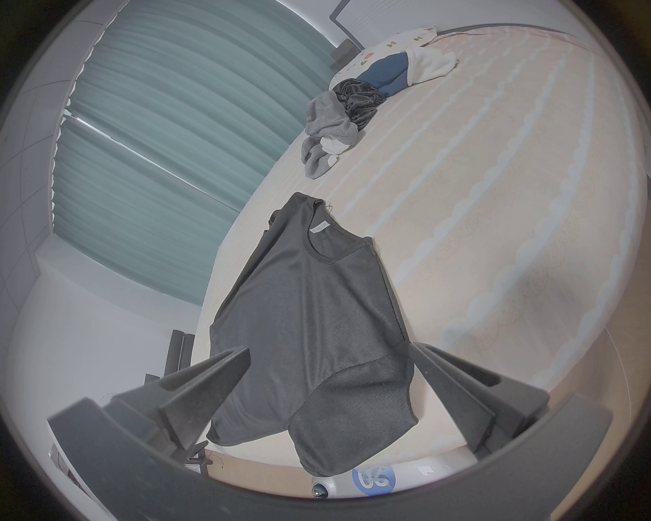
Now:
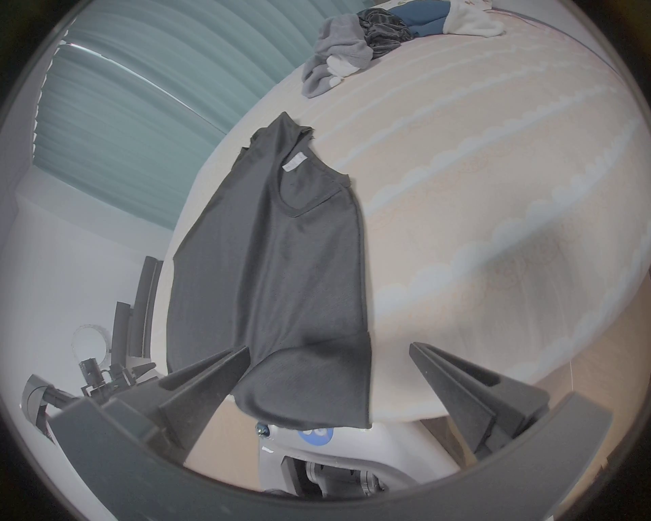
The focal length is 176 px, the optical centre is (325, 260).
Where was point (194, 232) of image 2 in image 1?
[228, 306]
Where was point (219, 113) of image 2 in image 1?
[228, 191]
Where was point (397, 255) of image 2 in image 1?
[426, 300]
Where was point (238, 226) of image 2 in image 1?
[277, 298]
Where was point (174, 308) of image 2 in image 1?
hidden
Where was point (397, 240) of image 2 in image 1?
[423, 288]
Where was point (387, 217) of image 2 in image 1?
[409, 271]
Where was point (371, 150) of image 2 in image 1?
[381, 215]
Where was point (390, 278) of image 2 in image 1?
[425, 319]
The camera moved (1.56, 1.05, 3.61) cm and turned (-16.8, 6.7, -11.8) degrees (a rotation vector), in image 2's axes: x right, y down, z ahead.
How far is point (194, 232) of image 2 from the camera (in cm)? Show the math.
Same point in image 1: (228, 306)
Lens distortion: too large to triangulate
Estimated depth ≈ 44.6 cm
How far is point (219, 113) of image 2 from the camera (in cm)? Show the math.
Same point in image 1: (228, 191)
Lens distortion: too large to triangulate
Estimated depth ≈ 105.4 cm
